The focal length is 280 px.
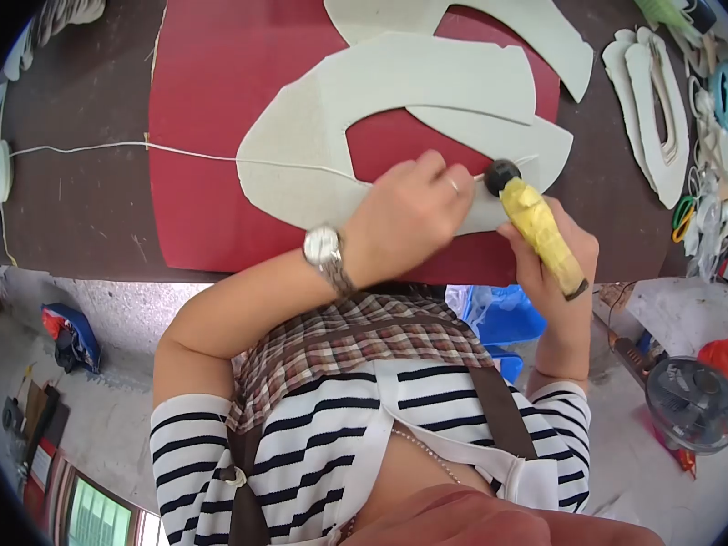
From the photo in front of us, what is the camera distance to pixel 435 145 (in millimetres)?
218

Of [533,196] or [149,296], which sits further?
[149,296]

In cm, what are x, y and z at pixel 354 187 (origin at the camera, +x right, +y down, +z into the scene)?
(-0.8, -7.3, 23.4)

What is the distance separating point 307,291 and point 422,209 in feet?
0.355

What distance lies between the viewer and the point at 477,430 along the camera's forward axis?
0.186 meters

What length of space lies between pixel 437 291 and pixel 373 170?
0.323m

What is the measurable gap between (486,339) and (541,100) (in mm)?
1389

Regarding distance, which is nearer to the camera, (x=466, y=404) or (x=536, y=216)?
(x=536, y=216)

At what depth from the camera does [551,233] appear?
15.1 cm

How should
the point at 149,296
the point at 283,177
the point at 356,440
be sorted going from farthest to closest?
the point at 149,296, the point at 283,177, the point at 356,440

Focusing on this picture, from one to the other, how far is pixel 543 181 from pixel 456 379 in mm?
215

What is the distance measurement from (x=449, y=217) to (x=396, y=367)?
0.413 feet

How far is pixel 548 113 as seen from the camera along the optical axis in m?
0.200

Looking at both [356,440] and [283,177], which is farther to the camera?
[283,177]

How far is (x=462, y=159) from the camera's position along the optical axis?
224mm

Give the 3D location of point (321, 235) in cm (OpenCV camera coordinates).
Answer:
(-3.3, -2.9, 21.9)

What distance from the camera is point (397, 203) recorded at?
191 millimetres

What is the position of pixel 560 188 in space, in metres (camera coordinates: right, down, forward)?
(0.224, -0.098, 0.253)

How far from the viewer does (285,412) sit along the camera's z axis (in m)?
0.175

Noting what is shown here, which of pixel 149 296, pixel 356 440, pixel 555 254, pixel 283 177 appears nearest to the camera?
pixel 555 254

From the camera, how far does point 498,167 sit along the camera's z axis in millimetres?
216

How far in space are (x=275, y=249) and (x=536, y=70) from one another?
0.312m

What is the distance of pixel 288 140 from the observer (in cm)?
21.1
